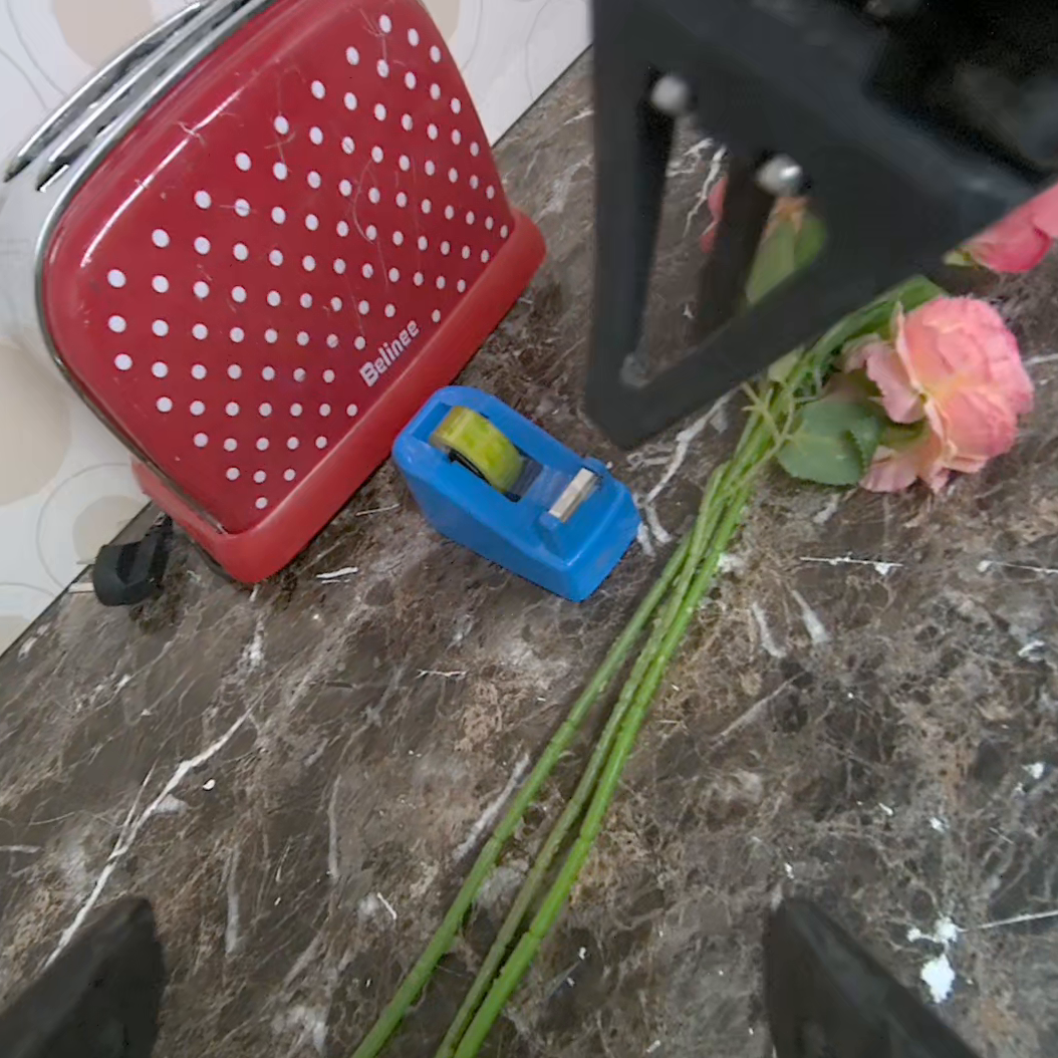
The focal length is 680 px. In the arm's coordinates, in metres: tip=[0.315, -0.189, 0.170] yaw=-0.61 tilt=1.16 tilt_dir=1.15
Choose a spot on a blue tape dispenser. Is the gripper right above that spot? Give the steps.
Blue tape dispenser: at (529, 502)
Going straight down, the gripper lands at: (670, 1022)
Error right in the picture ≈ -0.023 m
Error up in the picture ≈ 0.184 m
Picture right, in the arm's axes = (cos(yaw), sin(yaw)) = (cos(-0.61), sin(-0.61)) = (0.820, -0.573)
Picture up, in the arm's axes = (-sin(yaw), cos(yaw)) = (0.573, 0.820)
Move = error right · picture right + error up · picture up = -0.023 · (0.820, -0.573) + 0.184 · (0.573, 0.820) = (0.087, 0.164) m
New position = tip + move = (0.315, -0.189) + (0.087, 0.164) = (0.402, -0.025) m
Length of the move = √(0.087² + 0.164²) = 0.186 m
Lined up (within 0.02 m)? 0.186 ≥ 0.02, so no
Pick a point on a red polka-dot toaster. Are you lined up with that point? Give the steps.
Red polka-dot toaster: at (255, 246)
Going straight down, the gripper lands at: (670, 1022)
Error right in the picture ≈ -0.109 m
Error up in the picture ≈ 0.269 m
Picture right, in the arm's axes = (cos(yaw), sin(yaw)) = (cos(-0.61), sin(-0.61)) = (0.820, -0.573)
Picture up, in the arm's axes = (-sin(yaw), cos(yaw)) = (0.573, 0.820)
Move = error right · picture right + error up · picture up = -0.109 · (0.820, -0.573) + 0.269 · (0.573, 0.820) = (0.065, 0.283) m
New position = tip + move = (0.315, -0.189) + (0.065, 0.283) = (0.380, 0.094) m
Length of the move = √(0.065² + 0.283²) = 0.290 m
Lined up (within 0.02 m)? 0.290 ≥ 0.02, so no
